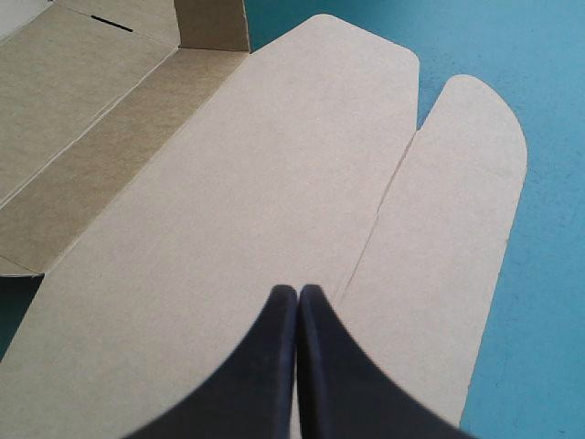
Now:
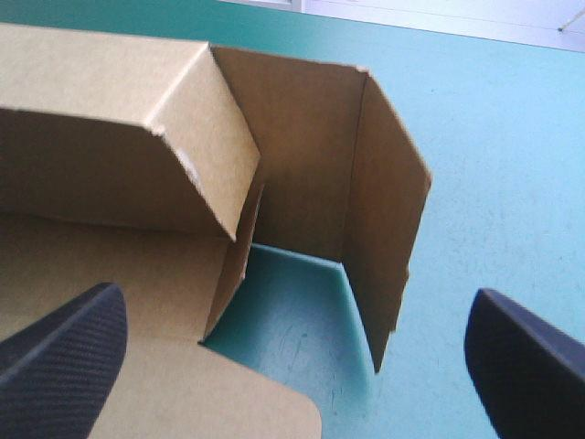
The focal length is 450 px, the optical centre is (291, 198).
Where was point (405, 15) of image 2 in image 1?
out of view
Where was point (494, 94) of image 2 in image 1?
out of view
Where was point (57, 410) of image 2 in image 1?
on the gripper
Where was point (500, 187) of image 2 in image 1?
out of view
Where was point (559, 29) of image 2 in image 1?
out of view
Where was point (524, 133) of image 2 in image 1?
out of view
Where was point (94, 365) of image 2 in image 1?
on the gripper
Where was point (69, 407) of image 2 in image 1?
on the gripper
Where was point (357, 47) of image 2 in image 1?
out of view
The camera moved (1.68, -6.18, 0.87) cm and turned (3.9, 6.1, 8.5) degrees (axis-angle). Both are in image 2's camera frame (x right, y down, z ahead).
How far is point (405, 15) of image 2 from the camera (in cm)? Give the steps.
Same point in image 1: out of view, so can't triangulate
Estimated depth ≈ 207.8 cm
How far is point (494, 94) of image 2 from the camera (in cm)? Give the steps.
Same point in image 1: out of view, so can't triangulate
Estimated depth ≈ 56.2 cm
